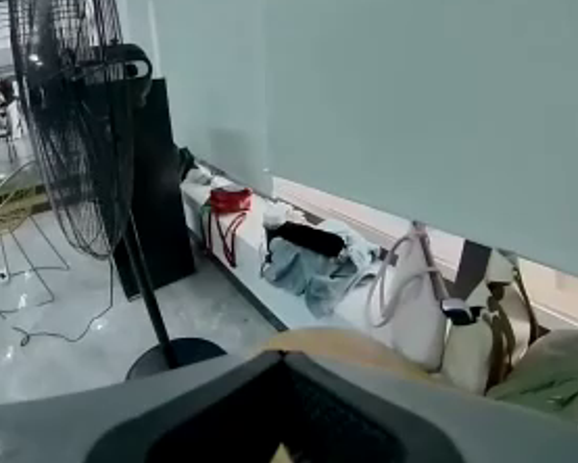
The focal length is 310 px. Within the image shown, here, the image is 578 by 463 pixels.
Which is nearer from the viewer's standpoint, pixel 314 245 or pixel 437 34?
pixel 437 34

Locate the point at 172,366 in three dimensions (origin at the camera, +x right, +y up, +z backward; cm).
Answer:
(-41.4, -48.9, -105.9)

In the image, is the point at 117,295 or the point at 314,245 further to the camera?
the point at 117,295

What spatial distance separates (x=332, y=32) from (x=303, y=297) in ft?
2.595

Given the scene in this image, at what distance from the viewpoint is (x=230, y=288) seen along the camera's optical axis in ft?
5.343

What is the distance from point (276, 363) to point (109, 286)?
72.29 inches

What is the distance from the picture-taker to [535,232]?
0.585 meters

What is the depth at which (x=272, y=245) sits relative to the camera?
1086 millimetres

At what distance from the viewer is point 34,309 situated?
1406 mm

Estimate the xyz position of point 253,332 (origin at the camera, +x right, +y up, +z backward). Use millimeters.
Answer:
(-154, -446, -1357)

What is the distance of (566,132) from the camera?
465 millimetres

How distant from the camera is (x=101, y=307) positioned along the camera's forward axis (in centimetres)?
146.8

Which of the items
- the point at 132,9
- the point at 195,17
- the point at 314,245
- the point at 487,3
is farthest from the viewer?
the point at 132,9

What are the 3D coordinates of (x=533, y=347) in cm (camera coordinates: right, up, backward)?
(50.9, -25.6, -55.3)

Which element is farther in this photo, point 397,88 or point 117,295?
point 117,295

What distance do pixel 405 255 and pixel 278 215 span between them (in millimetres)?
494

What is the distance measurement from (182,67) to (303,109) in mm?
1257

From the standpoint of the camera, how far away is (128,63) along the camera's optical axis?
1.919 ft

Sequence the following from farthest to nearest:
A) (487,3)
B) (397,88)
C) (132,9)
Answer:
(132,9) > (397,88) > (487,3)

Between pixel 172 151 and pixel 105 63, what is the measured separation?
35.72 inches

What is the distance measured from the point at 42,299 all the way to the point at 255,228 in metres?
1.298

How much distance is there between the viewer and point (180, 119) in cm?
207.7

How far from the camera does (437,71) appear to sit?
0.623 m
